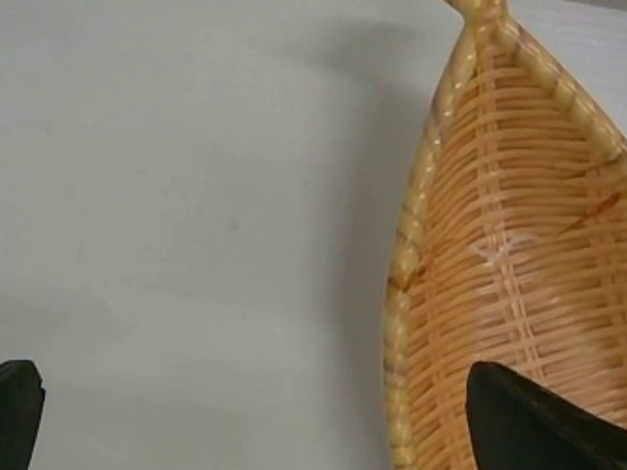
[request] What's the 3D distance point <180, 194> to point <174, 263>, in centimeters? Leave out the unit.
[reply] 2.3
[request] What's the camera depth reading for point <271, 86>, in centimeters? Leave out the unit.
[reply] 24.3
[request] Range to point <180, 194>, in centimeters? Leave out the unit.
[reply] 23.9
